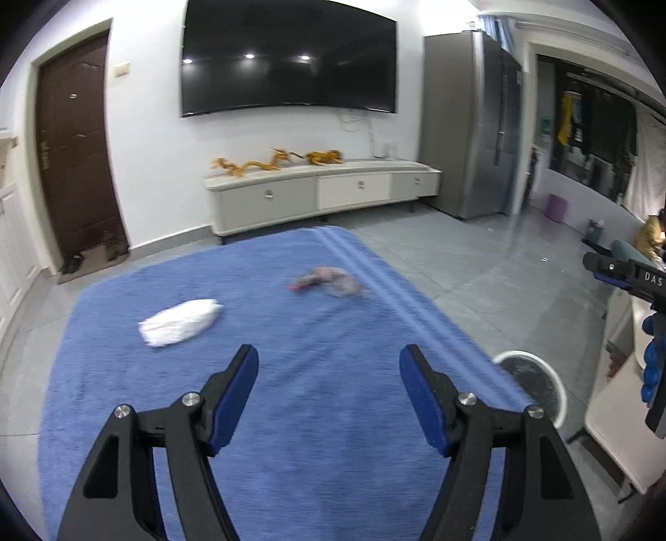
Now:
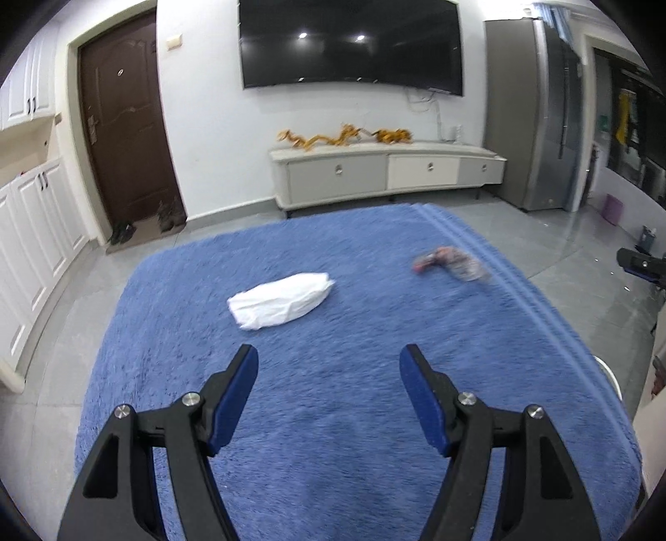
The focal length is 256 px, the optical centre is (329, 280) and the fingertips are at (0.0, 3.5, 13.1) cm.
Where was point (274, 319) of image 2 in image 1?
[173, 338]
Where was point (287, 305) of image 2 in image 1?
[180, 326]
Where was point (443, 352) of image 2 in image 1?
[304, 361]
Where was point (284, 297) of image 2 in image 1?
[178, 320]
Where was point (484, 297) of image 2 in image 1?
[359, 310]
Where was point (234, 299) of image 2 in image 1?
[142, 323]
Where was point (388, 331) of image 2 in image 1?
[259, 344]
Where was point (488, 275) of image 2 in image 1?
[363, 290]
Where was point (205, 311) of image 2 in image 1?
[127, 333]
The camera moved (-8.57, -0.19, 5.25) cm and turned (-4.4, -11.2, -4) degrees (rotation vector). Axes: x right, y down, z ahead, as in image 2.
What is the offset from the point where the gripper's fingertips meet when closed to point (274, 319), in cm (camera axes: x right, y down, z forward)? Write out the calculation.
In image 1: (173, 338)
Lens distortion: too large to triangulate
Depth by eye ≈ 25.2 cm
Right of the camera ≈ -5.5 cm
Down from the camera ≈ 4.0 cm
From the fingertips = (right, down, depth) - fingertips = (-5.5, 4.0, 25.2) - (0.0, 3.5, 13.1) = (-5.5, 0.5, 12.1) cm
Between the fingers? no
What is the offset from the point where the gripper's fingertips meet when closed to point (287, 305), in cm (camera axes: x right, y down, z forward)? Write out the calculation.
In image 1: (180, 326)
Lens distortion: too large to triangulate
Depth by eye ≈ 25.4 cm
Right of the camera = (x - centre x) * depth / focal length = (287 - 329) * 25.4 / 256 = -4.2 cm
Down from the camera = (y - centre y) * depth / focal length = (305 - 280) * 25.4 / 256 = 2.5 cm
From the fingertips = (right, down, depth) - fingertips = (-4.2, 2.5, 25.4) - (0.0, 3.5, 13.1) = (-4.2, -1.0, 12.3) cm
Between the fingers? no
